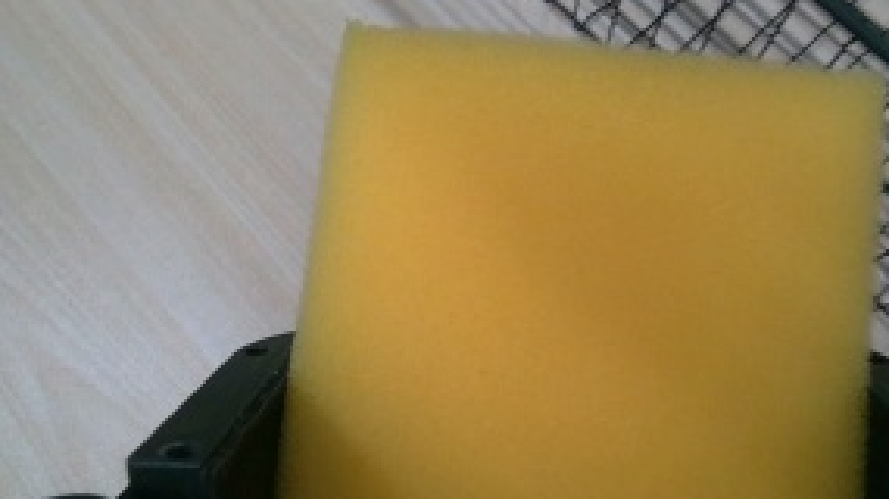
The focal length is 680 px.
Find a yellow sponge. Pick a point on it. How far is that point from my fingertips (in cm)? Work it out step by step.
Where the fingertips would meet: pixel (539, 360), depth ≈ 11.2 cm
Yellow sponge: pixel (575, 369), depth ≈ 7.0 cm
Ahead = object depth − fingertip depth = 7.0 − 11.2 = -4.2 cm
Right of the fingertips ≈ 0.0 cm
Down from the fingertips ≈ -0.2 cm
Straight-line distance = √(ahead² + right² + down²) = √((-4.2)² + 0.0² + (-0.2)²) = 4.2 cm
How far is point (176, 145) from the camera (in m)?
0.209
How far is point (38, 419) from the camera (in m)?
0.198
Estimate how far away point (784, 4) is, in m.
0.205
